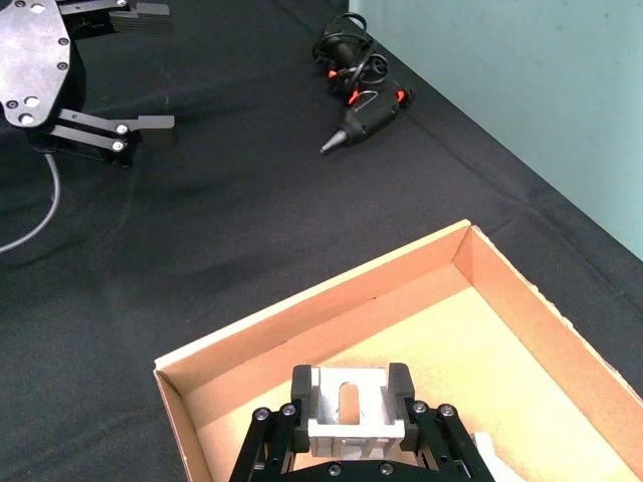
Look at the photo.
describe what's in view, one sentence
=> A gripper's jaws are at a whitish slotted part over an open cardboard box on black cloth, with a corded black tool with a metal tip near a pale blue-green surface and another gripper at the upper left.
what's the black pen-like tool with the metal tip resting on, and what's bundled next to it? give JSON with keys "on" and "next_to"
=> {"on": "black cloth", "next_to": "coiled black cable"}
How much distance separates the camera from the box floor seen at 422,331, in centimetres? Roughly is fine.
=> around 25 cm
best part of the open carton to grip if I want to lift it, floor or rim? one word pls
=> Rim
